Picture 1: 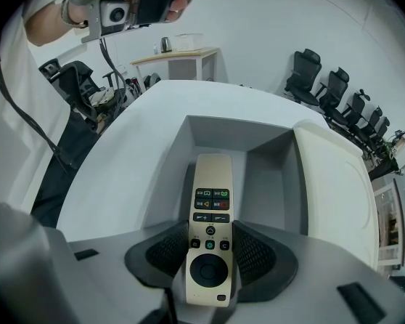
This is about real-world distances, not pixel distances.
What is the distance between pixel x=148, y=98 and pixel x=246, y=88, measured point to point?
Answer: 28.6 centimeters
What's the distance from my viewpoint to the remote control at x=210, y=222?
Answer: 9.4 centimeters
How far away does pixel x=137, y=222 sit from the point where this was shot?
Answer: 11.5 centimeters
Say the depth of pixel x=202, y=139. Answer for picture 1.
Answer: 16.1 centimeters
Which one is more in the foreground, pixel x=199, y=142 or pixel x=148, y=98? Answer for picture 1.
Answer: pixel x=199, y=142
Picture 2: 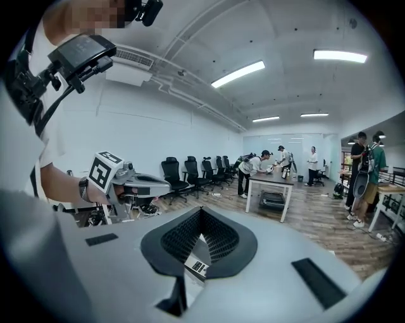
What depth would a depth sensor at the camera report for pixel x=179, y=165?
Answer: 296.1 centimeters
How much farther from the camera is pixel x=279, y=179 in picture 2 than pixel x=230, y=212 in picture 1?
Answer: 145.4 centimeters
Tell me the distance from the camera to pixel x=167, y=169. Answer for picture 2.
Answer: 256.9 centimeters
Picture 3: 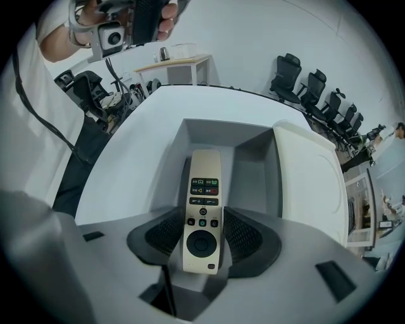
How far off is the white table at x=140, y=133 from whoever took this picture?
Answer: 20.1 centimeters
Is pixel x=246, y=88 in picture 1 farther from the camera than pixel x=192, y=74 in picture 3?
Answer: nope
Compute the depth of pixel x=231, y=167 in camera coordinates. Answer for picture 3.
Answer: 15.3 centimeters
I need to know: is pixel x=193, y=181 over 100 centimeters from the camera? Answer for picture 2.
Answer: yep
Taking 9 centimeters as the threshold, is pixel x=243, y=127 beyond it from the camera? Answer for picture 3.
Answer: yep
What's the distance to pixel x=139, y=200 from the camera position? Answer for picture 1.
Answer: 13.1 centimeters
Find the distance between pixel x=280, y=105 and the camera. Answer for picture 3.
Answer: 25.3 centimeters
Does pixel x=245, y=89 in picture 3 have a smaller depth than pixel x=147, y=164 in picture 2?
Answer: yep
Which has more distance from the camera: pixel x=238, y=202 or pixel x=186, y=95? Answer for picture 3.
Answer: pixel x=186, y=95
